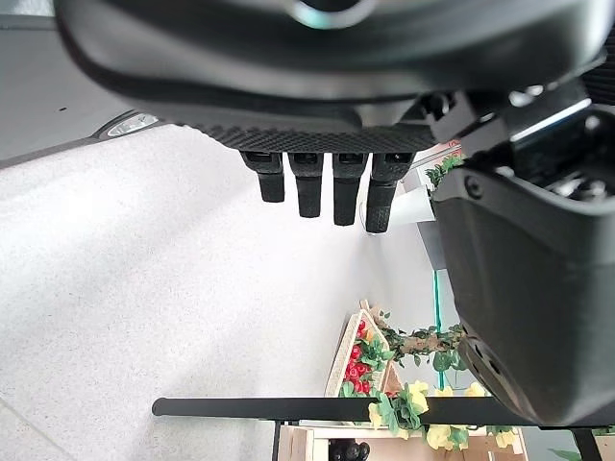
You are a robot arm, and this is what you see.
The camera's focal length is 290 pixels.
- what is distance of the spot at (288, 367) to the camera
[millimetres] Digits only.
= 896
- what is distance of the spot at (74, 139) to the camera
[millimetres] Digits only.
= 517
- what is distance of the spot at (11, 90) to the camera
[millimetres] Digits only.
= 283
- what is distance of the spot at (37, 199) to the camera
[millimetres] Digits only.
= 481
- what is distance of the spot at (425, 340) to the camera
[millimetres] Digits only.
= 1201
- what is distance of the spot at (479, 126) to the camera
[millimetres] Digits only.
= 55
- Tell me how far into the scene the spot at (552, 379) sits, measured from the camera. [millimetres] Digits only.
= 61
